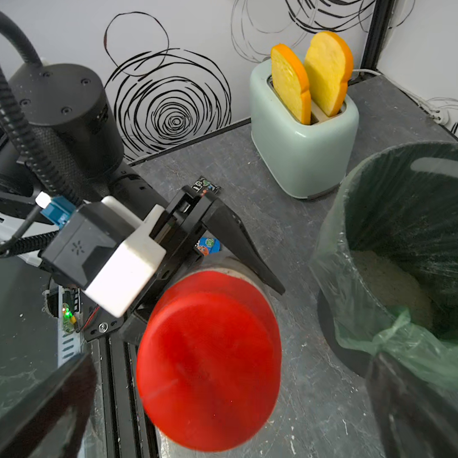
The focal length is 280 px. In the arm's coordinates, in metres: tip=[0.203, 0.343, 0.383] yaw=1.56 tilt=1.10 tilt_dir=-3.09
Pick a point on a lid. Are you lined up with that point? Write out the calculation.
Lid: at (210, 365)
Going straight down, the gripper lands at: (235, 371)
Error right in the image ≈ -0.009 m
Error up in the image ≈ 0.002 m
Image right, in the arm's axes = (cos(yaw), sin(yaw)) = (cos(1.56), sin(1.56)) = (0.011, 1.000)
Image up, in the arm's axes = (-sin(yaw), cos(yaw)) = (-1.000, 0.011)
Move = error right · image right + error up · image up = -0.009 · (0.011, 1.000) + 0.002 · (-1.000, 0.011) = (-0.002, -0.009) m
Target = tip + move = (0.203, 0.343) + (-0.002, -0.009) = (0.201, 0.334) m
Length of the move = √((-0.002)² + (-0.009)²) = 0.009 m
Lined up (within 0.02 m)? 0.009 < 0.02, so yes
